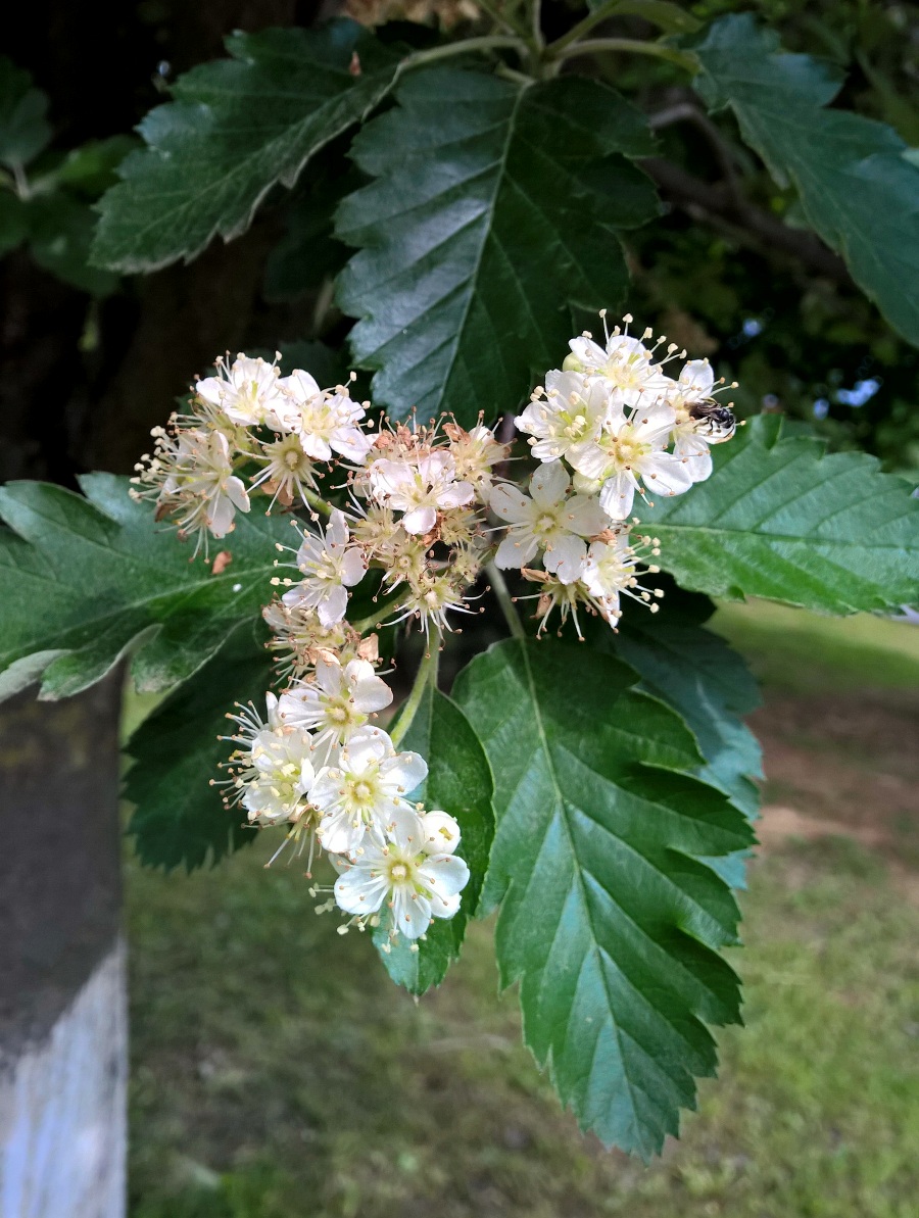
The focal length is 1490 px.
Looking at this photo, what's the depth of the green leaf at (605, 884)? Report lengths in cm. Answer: 17.0 cm
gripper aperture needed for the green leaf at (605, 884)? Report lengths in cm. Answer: 3.0 cm
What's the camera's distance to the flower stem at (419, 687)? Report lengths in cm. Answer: 16.1 cm
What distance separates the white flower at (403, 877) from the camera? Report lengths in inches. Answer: 6.0 in
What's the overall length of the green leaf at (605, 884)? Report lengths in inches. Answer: 2.3 in
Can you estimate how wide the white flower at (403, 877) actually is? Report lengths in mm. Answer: 14 mm
